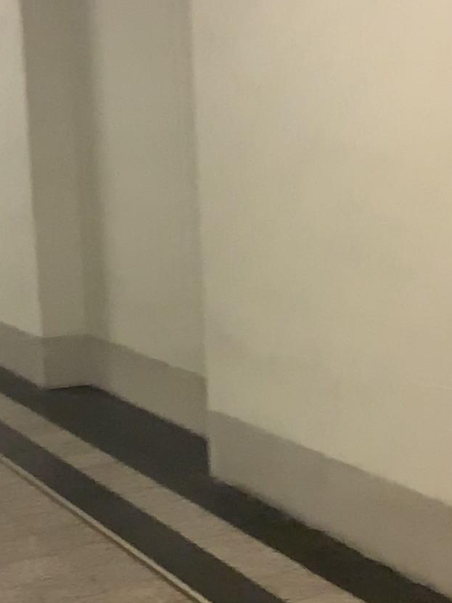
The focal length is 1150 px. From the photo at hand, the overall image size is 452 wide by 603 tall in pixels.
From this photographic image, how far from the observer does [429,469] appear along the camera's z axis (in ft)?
12.1

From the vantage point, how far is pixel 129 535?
4219 mm

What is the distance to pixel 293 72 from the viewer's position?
4045mm

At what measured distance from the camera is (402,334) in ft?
12.2

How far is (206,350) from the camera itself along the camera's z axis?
4.84 metres

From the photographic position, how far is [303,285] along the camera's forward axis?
4.16 meters

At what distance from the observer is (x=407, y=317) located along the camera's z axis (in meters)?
3.70

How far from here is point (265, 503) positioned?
4501 mm

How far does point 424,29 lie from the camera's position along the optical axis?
11.3ft
